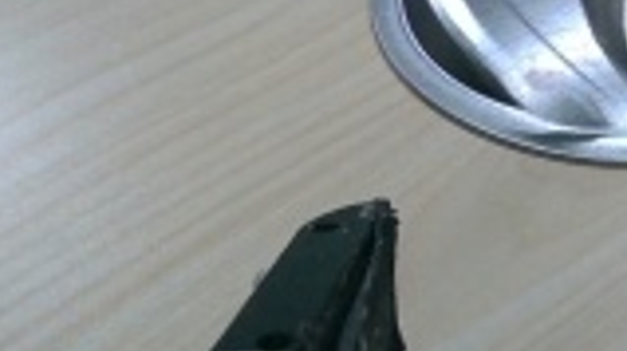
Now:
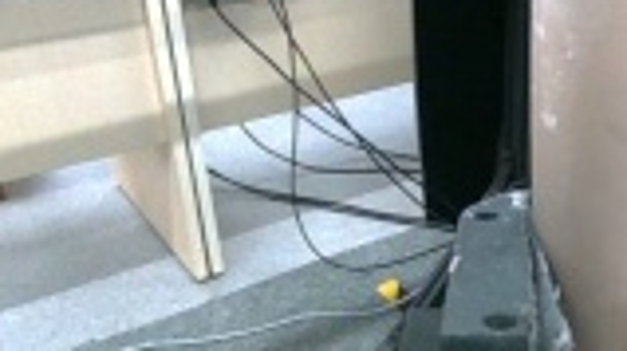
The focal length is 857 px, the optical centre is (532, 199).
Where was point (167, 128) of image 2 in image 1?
out of view
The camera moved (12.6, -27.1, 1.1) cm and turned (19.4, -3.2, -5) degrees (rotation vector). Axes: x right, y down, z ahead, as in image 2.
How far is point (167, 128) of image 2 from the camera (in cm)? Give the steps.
In image 1: out of view, so can't triangulate
Estimated depth: about 180.4 cm
